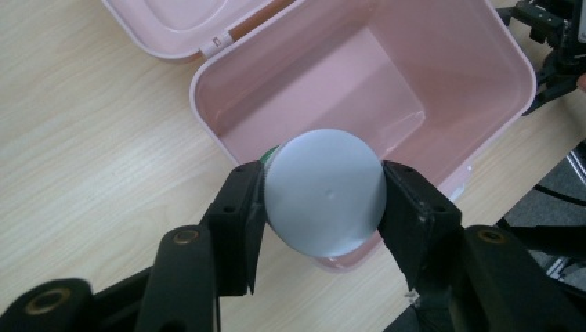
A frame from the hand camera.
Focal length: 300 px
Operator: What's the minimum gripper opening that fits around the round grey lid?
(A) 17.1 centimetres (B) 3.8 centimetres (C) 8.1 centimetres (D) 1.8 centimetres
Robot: (B)
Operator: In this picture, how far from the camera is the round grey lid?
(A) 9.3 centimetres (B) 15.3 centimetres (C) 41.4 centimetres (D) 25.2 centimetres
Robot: (A)
